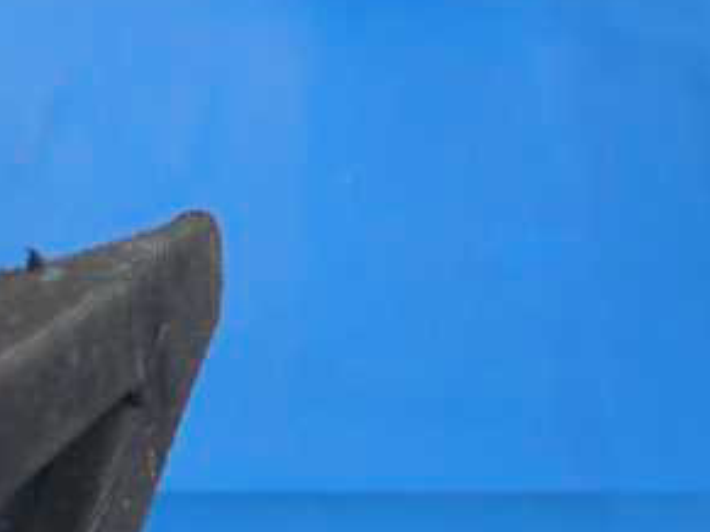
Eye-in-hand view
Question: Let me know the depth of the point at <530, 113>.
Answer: 558 millimetres.

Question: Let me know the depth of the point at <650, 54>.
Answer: 579 millimetres.

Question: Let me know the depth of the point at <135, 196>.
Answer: 531 millimetres.

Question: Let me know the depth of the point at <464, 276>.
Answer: 507 millimetres.

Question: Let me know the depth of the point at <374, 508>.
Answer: 450 millimetres.

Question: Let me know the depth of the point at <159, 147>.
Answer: 546 millimetres.

